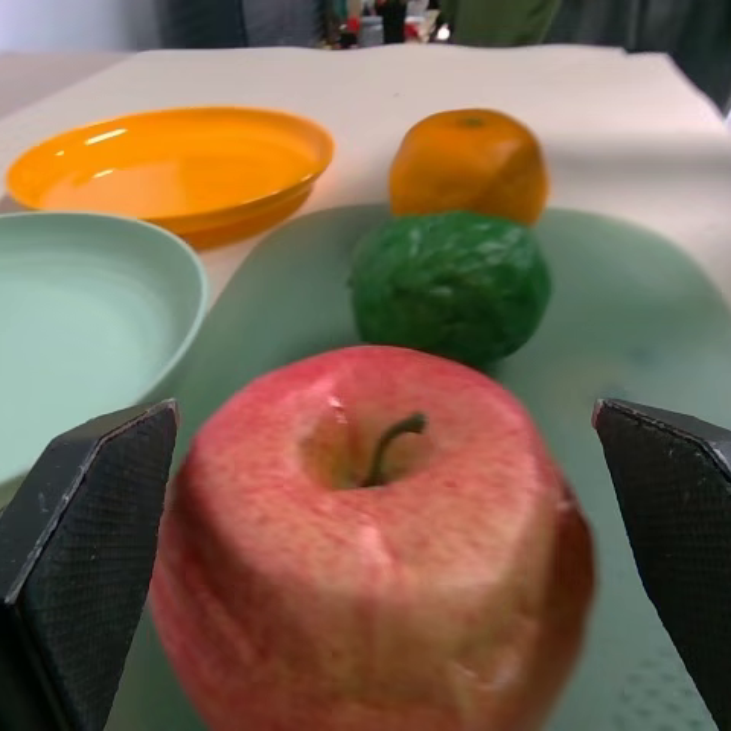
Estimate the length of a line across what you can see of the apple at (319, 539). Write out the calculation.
Physical size ≈ 6.8 cm
Edges: (160, 539), (591, 539)
Apparent size = 591 - 160 = 431 px
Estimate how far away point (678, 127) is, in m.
0.430
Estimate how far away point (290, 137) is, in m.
0.408
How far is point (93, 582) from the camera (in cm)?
6.9
